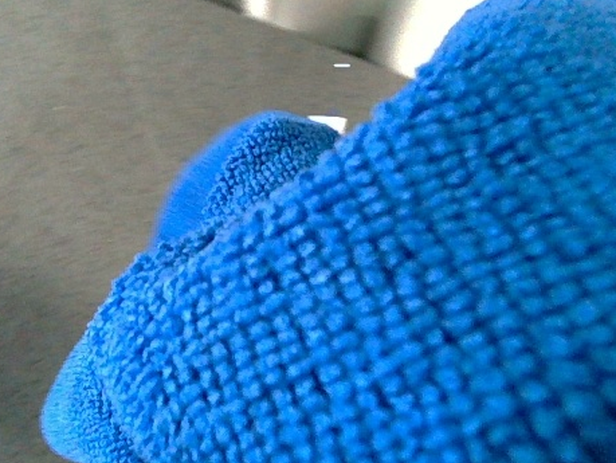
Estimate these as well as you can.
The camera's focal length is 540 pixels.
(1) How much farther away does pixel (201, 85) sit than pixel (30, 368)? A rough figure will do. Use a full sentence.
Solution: The offset in depth of pixel (201, 85) relative to pixel (30, 368) is 9 cm.
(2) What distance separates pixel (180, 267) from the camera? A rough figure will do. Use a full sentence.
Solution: Pixel (180, 267) sits 7 cm from the camera.
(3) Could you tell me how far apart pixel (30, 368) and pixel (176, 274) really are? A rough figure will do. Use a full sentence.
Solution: The real-world distance between pixel (30, 368) and pixel (176, 274) is approximately 36 cm.
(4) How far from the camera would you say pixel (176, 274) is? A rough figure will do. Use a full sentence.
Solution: Pixel (176, 274) lies at roughly 7 cm from the camera.
